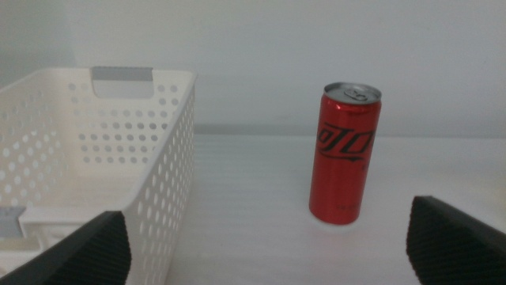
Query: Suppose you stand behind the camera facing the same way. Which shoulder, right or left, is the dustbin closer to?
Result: left
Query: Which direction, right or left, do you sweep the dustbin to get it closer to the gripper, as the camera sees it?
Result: right
